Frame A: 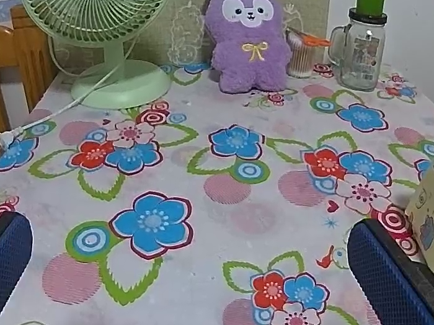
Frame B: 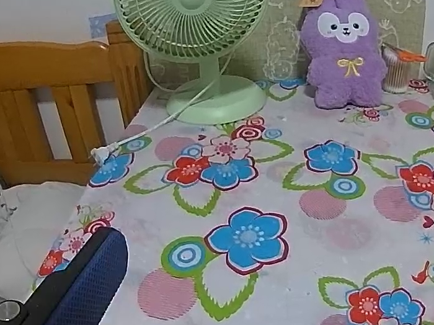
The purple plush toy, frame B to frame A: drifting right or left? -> Left.
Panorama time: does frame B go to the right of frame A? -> No.
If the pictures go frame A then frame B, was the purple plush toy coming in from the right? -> No.
